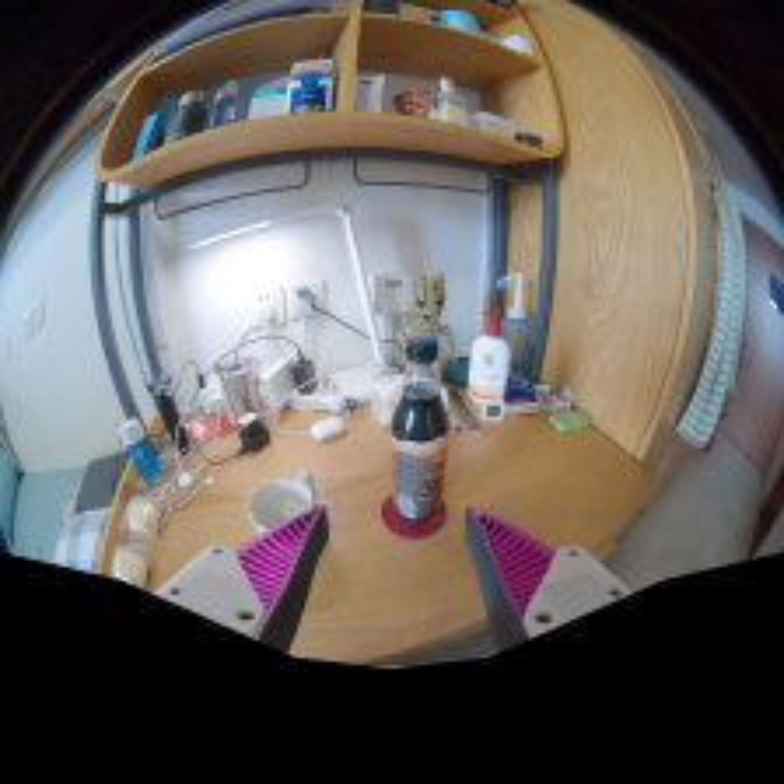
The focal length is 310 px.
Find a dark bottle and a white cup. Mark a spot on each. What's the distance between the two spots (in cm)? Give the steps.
Dark bottle: pixel (421, 425), depth ≈ 30.1 cm
White cup: pixel (274, 505), depth ≈ 36.1 cm
Gap across the image ≈ 21.9 cm
Depth gap = 36.1 − 30.1 = 6.0 cm
Straight-line distance = √(gap across the image² + depth gap²) = √(21.9² + 6.0²) = 22.7 cm
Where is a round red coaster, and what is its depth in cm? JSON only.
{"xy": [411, 530], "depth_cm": 36.5}
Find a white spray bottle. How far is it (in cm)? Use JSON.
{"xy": [519, 334], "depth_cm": 63.8}
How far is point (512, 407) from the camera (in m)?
0.57
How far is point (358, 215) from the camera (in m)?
0.59
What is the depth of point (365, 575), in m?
0.31
